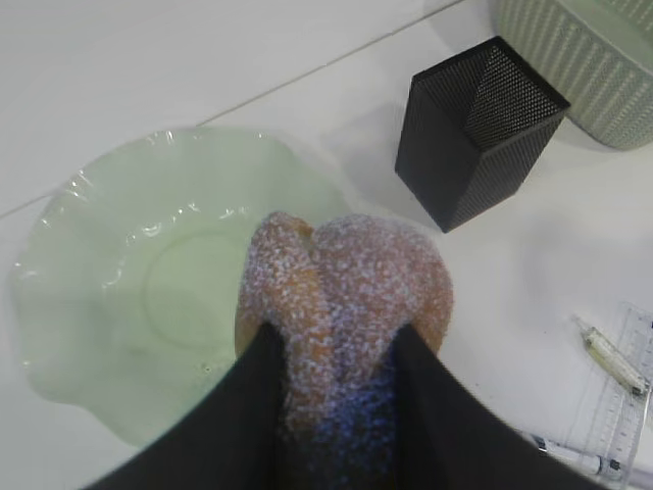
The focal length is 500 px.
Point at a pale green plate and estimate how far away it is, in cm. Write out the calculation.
Pixel: (93, 307)
Edges: (47, 398), (262, 133)
Span in pixels = √((262 − 47)² + (398 − 133)²) = 341 px
Physical span ≈ 21.4 cm
Distance = focal length × physical span ÷ span in pixels = 500 × 21.4 ÷ 341 = 31.4 cm
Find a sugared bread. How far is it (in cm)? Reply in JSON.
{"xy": [342, 287], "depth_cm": 11.0}
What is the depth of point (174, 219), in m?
0.385
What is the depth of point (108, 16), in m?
0.499
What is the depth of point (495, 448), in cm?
7.0
